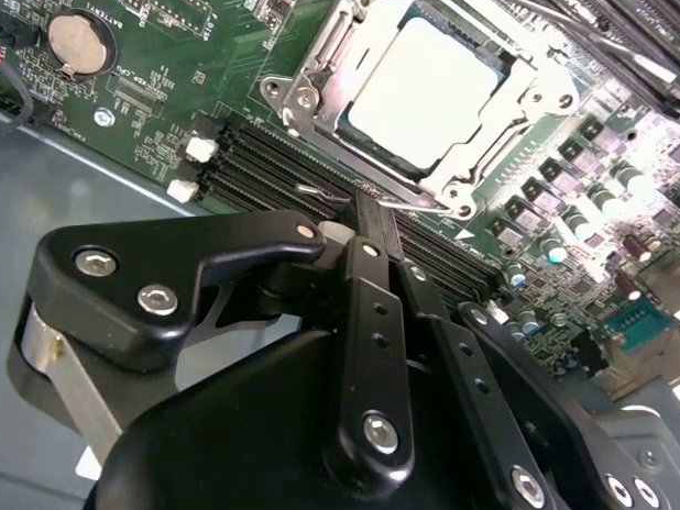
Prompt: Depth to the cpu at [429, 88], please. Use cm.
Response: 15.3 centimeters

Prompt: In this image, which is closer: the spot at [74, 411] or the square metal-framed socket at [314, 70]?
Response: the spot at [74, 411]

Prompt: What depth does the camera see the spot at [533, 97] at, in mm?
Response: 157 millimeters

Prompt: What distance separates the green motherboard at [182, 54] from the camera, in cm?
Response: 15.7 centimeters

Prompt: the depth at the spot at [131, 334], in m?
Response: 0.066 meters

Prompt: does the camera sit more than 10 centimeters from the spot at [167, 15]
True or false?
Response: true

